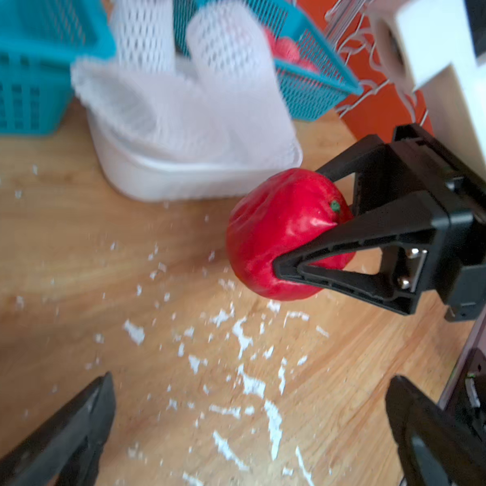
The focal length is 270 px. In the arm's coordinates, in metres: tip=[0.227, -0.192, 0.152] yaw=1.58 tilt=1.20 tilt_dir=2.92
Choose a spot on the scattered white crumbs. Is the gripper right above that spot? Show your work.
Scattered white crumbs: at (246, 344)
Going straight down, the gripper lands at: (154, 426)
Gap right in the picture ≈ 0.073 m
Gap up in the picture ≈ 0.062 m
Picture right, in the arm's axes = (cos(yaw), sin(yaw)) = (cos(1.58), sin(1.58)) = (-0.009, 1.000)
Picture up, in the arm's axes = (-sin(yaw), cos(yaw)) = (-1.000, -0.009)
Move = gap right · picture right + gap up · picture up = 0.073 · (-0.009, 1.000) + 0.062 · (-1.000, -0.009) = (-0.063, 0.072) m
New position = tip + move = (0.227, -0.192) + (-0.063, 0.072) = (0.164, -0.120) m
Distance to move = √((-0.063)² + 0.072²) = 0.096 m
Lined up (within 0.02 m)? 0.096 ≥ 0.02, so no
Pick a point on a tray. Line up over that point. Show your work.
Tray: at (178, 181)
Going straight down, the gripper lands at: (154, 426)
Gap right in the picture ≈ -0.026 m, after correcting for the viewing angle (in raw pixels, the point is right of the landing spot)
Gap up in the picture ≈ 0.177 m
Picture right, in the arm's axes = (cos(yaw), sin(yaw)) = (cos(1.58), sin(1.58)) = (-0.009, 1.000)
Picture up, in the arm's axes = (-sin(yaw), cos(yaw)) = (-1.000, -0.009)
Move = gap right · picture right + gap up · picture up = -0.026 · (-0.009, 1.000) + 0.177 · (-1.000, -0.009) = (-0.177, -0.028) m
New position = tip + move = (0.227, -0.192) + (-0.177, -0.028) = (0.050, -0.220) m
Distance to move = √((-0.177)² + (-0.028)²) = 0.179 m
Lined up to begin with (within 0.02 m)? 0.179 ≥ 0.02, so no
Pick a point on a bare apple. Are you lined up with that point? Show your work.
Bare apple: at (262, 239)
Going straight down, the gripper lands at: (154, 426)
Gap right in the picture ≈ 0.021 m
Gap up in the picture ≈ 0.083 m
Picture right, in the arm's axes = (cos(yaw), sin(yaw)) = (cos(1.58), sin(1.58)) = (-0.009, 1.000)
Picture up, in the arm's axes = (-sin(yaw), cos(yaw)) = (-1.000, -0.009)
Move = gap right · picture right + gap up · picture up = 0.021 · (-0.009, 1.000) + 0.083 · (-1.000, -0.009) = (-0.083, 0.020) m
New position = tip + move = (0.227, -0.192) + (-0.083, 0.020) = (0.144, -0.172) m
Distance to move = √((-0.083)² + 0.020²) = 0.085 m
Lined up (within 0.02 m)? 0.085 ≥ 0.02, so no
